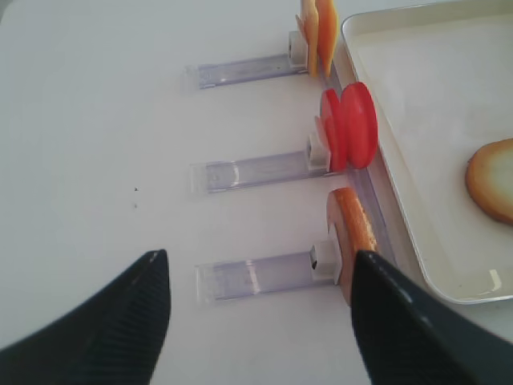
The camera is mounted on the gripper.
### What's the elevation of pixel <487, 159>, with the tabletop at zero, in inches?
0.6

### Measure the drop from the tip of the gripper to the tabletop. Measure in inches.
9.7

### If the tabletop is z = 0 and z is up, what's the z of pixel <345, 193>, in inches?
3.6

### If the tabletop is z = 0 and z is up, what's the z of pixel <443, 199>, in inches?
0.0

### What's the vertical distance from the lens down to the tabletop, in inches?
14.3

